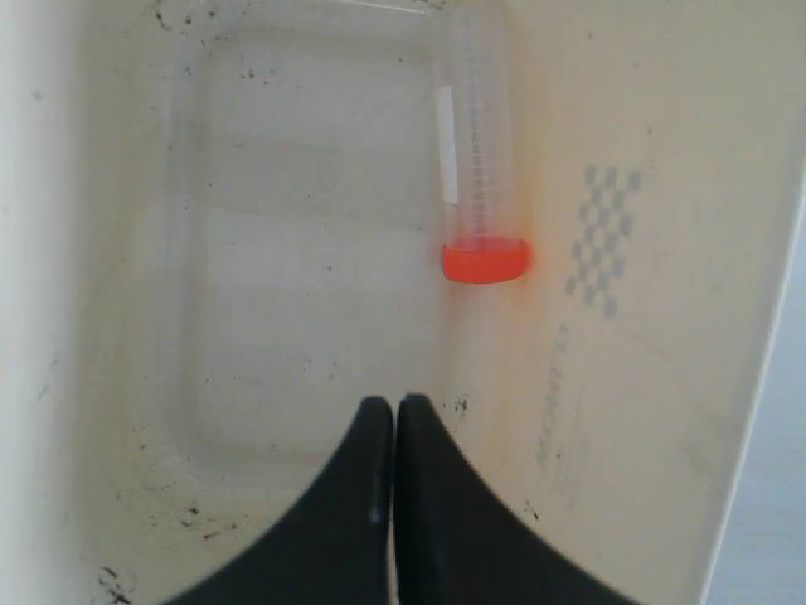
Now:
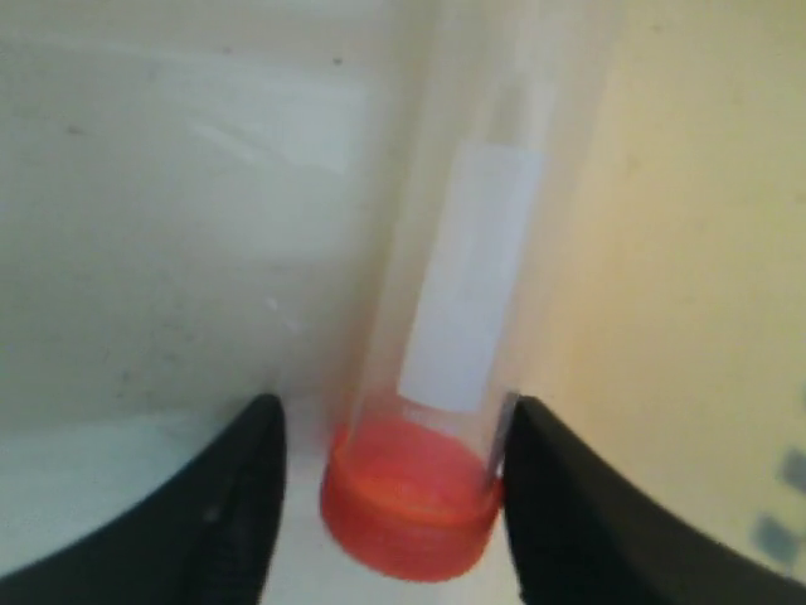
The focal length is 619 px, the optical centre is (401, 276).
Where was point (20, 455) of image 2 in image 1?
[272, 218]
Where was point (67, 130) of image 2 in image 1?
[302, 84]
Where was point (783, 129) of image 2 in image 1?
[569, 63]
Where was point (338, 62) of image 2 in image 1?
[404, 58]
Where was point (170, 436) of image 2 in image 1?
[329, 222]
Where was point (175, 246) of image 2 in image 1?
[336, 133]
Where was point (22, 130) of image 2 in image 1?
[288, 84]
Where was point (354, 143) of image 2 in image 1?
[411, 92]
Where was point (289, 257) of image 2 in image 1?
[382, 142]
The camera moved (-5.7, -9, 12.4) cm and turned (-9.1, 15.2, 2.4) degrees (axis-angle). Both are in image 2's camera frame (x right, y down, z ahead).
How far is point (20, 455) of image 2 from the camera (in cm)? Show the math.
Same point in image 1: (272, 218)
Lens distortion: small
Without the rotation = (272, 218) rotated by (9.1, -15.2, -2.4) degrees = (74, 115)
Shift in y = 115 - 455 = -340 px
Pixels from centre = 115 - 276 = -161 px
Depth = (focal length · move down - pixels from centre · move ahead) / shift = (619 · (-9) - (-161) · 12.4) / (-340) = (-5571 - (-1996.4)) / (-340) = -3574.6 / (-340) = 10.5 cm
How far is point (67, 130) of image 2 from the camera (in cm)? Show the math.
Same point in image 1: (302, 84)
Lens distortion: small
Without the rotation = (302, 84) rotated by (9.1, -15.2, -2.4) degrees = (96, -45)
Shift in y = -45 - 130 = -175 px
Pixels from centre = -45 - 276 = -321 px
Depth = (focal length · move down - pixels from centre · move ahead) / shift = (619 · (-9) - (-321) · 12.4) / (-175) = (-5571 - (-3980.4)) / (-175) = -1590.6 / (-175) = 9.1 cm
